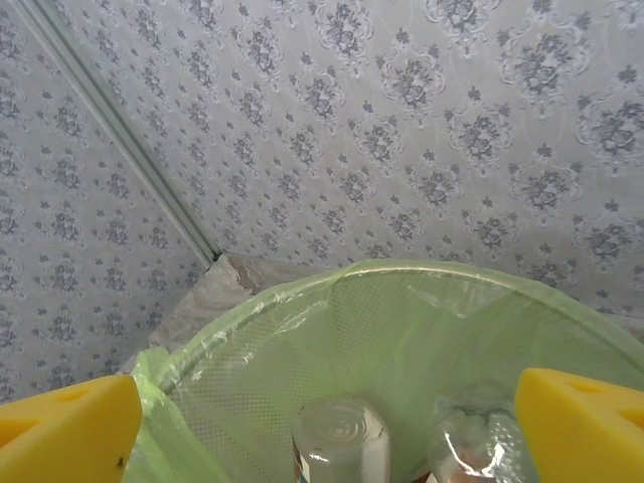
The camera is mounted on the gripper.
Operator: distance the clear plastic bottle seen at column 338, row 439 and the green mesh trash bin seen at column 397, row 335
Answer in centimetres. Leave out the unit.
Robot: 7.9
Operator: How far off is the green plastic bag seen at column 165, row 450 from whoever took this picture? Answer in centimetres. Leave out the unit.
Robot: 20.7
